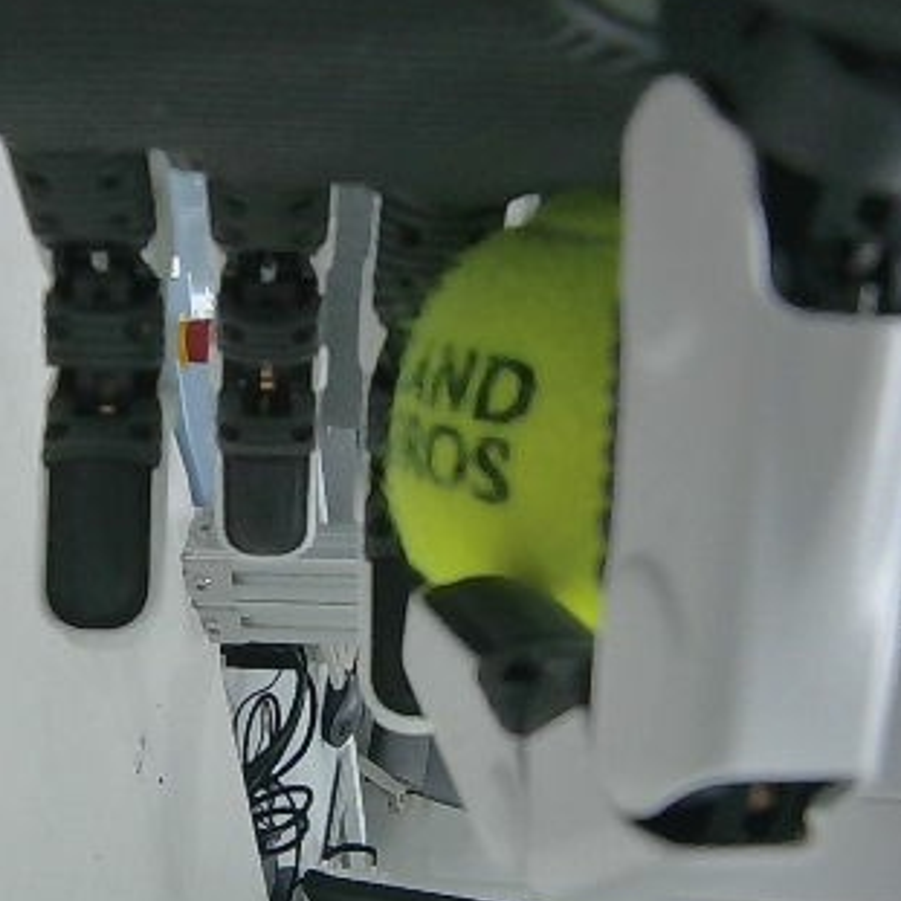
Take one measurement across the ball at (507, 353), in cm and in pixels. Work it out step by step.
Physical span ≈ 3.1 cm
Edge pixels: (491, 573), (517, 229)
Apparent span = √((517 - 491)² + (573 - 229)²) = 345 px
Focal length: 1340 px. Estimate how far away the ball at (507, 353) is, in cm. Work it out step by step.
Distance from the camera = focal length · physical span / apparent span = 1340 · 3.1 / 345 = 12.0 cm
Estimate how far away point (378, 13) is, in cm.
8.4
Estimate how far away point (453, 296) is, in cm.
12.2
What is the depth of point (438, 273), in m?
0.15
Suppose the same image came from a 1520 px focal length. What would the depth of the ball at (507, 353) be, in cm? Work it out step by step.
Distance from the camera = focal length · physical span / apparent span = 1520 · 3.1 / 345 = 13.7 cm
